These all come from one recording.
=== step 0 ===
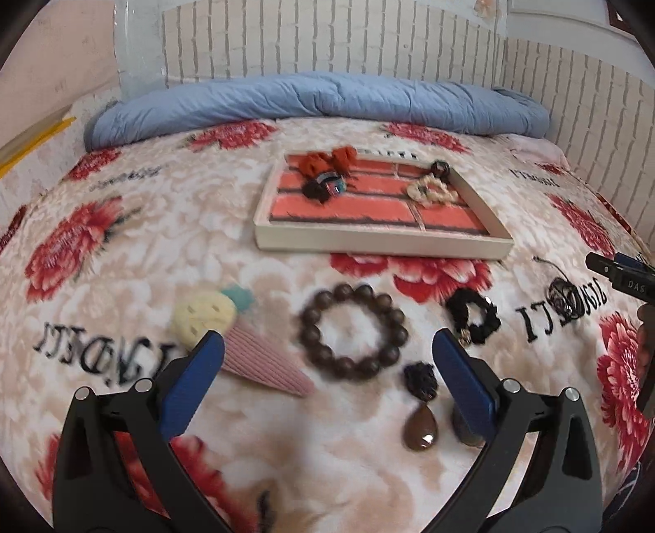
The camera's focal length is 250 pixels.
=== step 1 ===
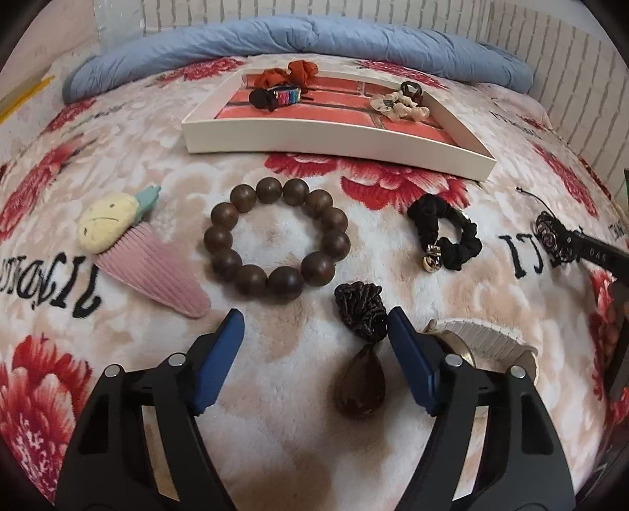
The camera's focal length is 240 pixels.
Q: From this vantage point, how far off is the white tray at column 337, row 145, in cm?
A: 20.3
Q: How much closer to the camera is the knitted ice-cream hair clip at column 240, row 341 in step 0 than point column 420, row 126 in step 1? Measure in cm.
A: 11.1
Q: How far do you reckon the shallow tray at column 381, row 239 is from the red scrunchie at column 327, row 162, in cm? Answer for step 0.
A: 19.1
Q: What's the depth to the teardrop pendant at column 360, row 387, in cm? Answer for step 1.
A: 10.0
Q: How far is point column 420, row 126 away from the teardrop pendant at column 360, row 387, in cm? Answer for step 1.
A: 33.5
